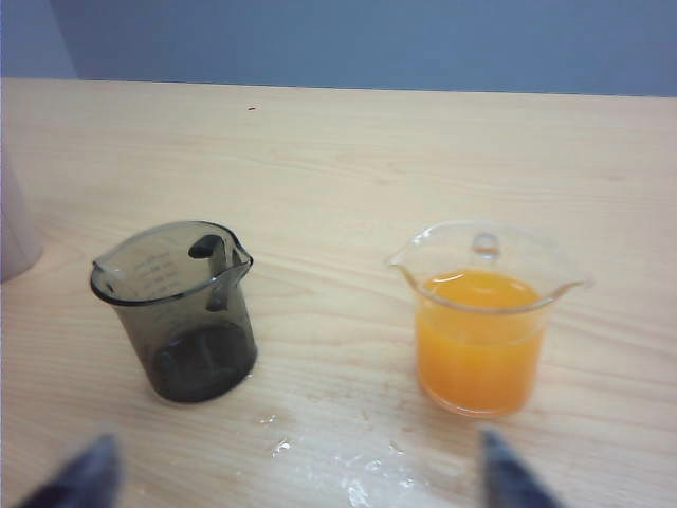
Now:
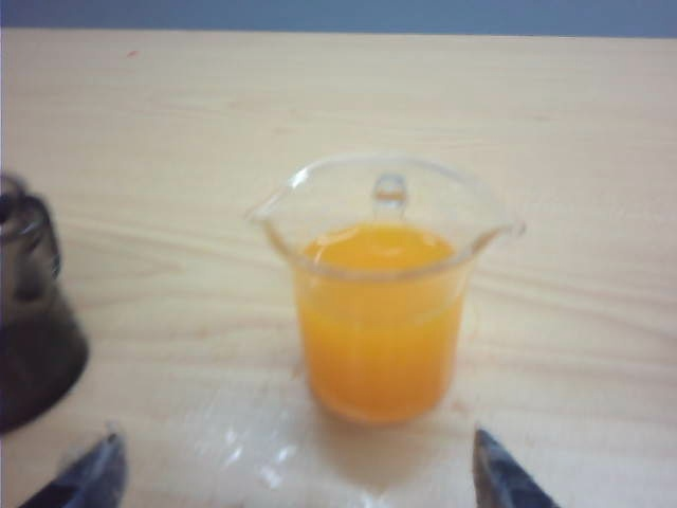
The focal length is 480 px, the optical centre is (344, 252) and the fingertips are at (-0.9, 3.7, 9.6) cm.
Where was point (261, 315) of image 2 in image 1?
[380, 332]
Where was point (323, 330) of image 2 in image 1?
[436, 345]
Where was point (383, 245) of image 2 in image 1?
[480, 286]
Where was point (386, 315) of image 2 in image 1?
[485, 338]
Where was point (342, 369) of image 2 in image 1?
[448, 374]
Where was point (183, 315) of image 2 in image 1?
[320, 328]
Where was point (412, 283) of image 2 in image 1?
[505, 317]
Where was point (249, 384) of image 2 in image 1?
[375, 381]
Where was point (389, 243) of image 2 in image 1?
[485, 285]
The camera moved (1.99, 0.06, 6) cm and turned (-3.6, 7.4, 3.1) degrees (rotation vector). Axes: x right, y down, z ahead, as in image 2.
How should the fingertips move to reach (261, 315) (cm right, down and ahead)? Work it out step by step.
Same point in image 1: (380, 332)
Lens distortion: small
With the camera's turn undone = (380, 332) rotated by (3.6, -7.4, -3.1) degrees = (321, 301)
Disparity in x = 321 - 261 = 60 px
Pixels from centre = 321 - 344 = -23 px
Depth = (focal length · move right - pixels from centre · move ahead) / disparity = (480 · 1.99 - (-23) · 6) / 60 = (955.2 - (-138)) / 60 = 1093.2 / 60 = 18.2 cm
Right of the camera = (x - centre x) · depth / focal length = (261 - 344) · 18.2 / 480 = -3.1 cm
Down from the camera = (y - centre y) · depth / focal length = (315 - 252) · 18.2 / 480 = 2.4 cm
Offset = (right, down, depth) - fingertips = (-3.1, 2.4, 18.2) - (-0.9, 3.7, 9.6) = (-2.2, -1.3, 8.6) cm
Between the fingers? no
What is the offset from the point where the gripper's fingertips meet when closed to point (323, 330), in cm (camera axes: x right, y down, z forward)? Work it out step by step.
Same point in image 1: (436, 345)
Lens distortion: small
With the camera's turn undone = (436, 345) rotated by (3.6, -7.4, -3.1) degrees = (376, 309)
Disparity in x = 376 - 323 = 53 px
Pixels from centre = 376 - 344 = 32 px
Depth = (focal length · move right - pixels from centre · move ahead) / disparity = (480 · 1.99 - 32 · 6) / 53 = (955.2 - 192) / 53 = 763.2 / 53 = 14.4 cm
Right of the camera = (x - centre x) · depth / focal length = (323 - 344) · 14.4 / 480 = -0.6 cm
Down from the camera = (y - centre y) · depth / focal length = (330 - 252) · 14.4 / 480 = 2.3 cm
Offset = (right, down, depth) - fingertips = (-0.6, 2.3, 14.4) - (-0.9, 3.7, 9.6) = (0.3, -1.4, 4.8) cm
Between the fingers? no
